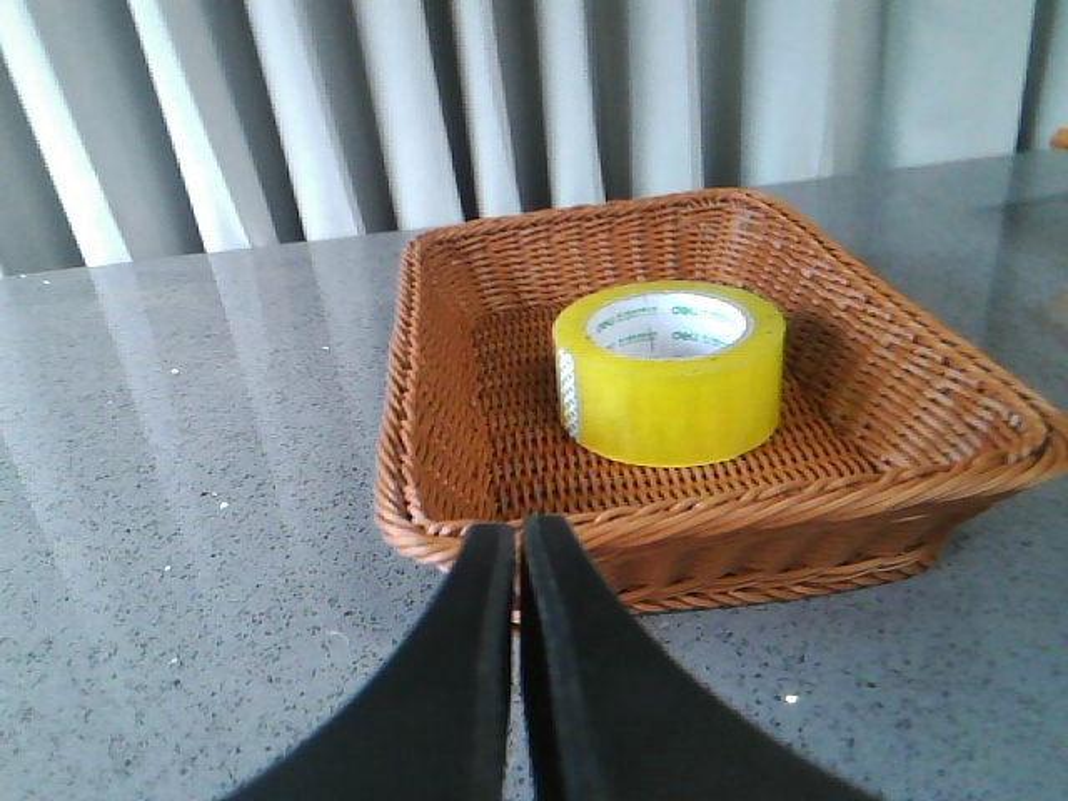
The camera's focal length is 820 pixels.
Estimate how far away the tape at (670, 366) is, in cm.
37.5
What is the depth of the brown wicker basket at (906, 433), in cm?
31.5
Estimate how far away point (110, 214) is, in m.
0.72
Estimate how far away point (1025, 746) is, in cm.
24.8
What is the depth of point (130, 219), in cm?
74.0
